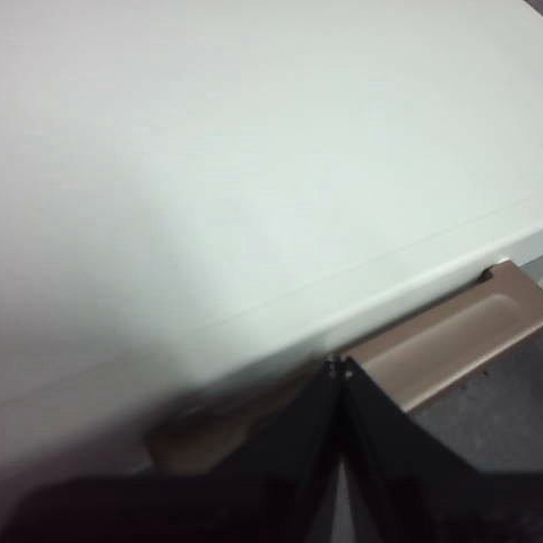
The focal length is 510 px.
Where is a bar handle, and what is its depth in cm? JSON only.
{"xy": [456, 335], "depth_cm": 16.0}
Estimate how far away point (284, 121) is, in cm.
18.7
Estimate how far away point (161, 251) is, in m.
0.143
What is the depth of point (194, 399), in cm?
12.9
